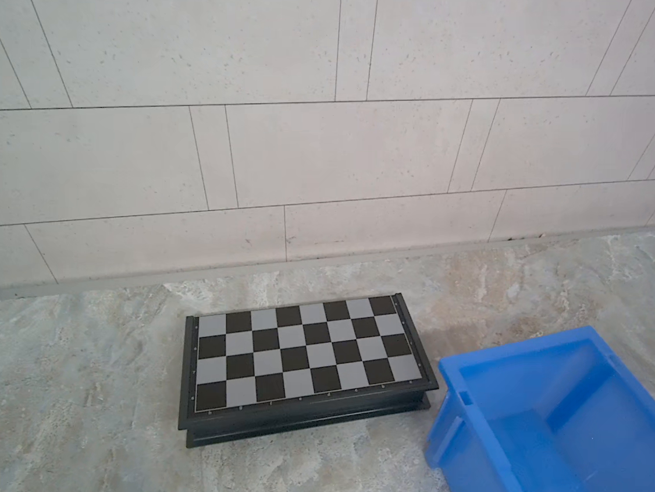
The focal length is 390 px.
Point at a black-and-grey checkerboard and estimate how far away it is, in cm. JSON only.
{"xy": [272, 355], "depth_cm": 39.5}
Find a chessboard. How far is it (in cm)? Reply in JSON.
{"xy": [323, 360], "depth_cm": 39.4}
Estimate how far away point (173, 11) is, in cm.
35.3
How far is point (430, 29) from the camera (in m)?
0.41
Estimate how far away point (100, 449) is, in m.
0.36
